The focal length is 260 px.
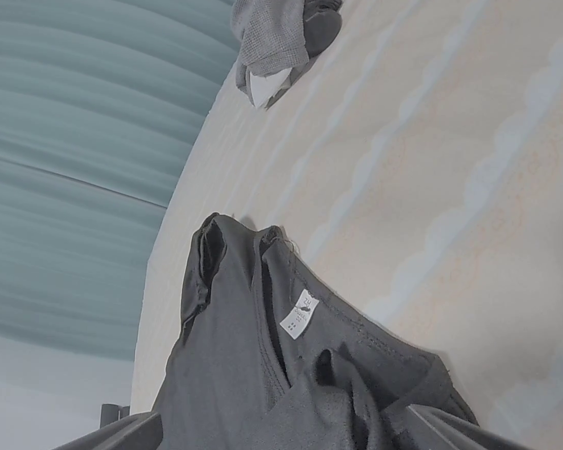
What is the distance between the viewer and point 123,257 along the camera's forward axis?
5.474 ft

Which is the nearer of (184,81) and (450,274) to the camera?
(450,274)

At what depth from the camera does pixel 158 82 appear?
1.278 m

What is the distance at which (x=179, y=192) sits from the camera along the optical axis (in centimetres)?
112.1

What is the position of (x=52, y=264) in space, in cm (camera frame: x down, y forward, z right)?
(19.8, 149.6, -161.6)

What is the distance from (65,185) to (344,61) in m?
1.723

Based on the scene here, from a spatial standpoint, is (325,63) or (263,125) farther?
(263,125)

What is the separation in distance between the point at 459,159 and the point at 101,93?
162.5cm

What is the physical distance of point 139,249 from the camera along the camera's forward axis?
1673 millimetres

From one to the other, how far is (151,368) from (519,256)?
758mm

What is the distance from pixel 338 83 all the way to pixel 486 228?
20.8 centimetres

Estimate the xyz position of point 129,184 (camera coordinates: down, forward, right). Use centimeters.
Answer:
(-26.7, 146.7, -89.3)

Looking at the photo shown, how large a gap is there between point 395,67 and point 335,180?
0.333 ft

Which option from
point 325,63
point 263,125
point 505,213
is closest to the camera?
point 505,213

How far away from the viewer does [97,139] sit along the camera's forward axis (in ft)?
4.238

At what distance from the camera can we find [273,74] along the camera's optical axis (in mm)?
338

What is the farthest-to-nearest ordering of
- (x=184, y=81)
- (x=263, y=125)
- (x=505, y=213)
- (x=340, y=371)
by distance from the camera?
1. (x=184, y=81)
2. (x=263, y=125)
3. (x=340, y=371)
4. (x=505, y=213)

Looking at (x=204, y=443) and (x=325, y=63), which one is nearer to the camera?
(x=204, y=443)

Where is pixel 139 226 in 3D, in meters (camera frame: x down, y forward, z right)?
(-0.015, 1.602, -0.914)

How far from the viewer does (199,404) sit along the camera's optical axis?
0.844ft

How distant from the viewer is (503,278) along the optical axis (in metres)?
0.086

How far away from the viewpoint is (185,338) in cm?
36.1

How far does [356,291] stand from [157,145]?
5.072 feet
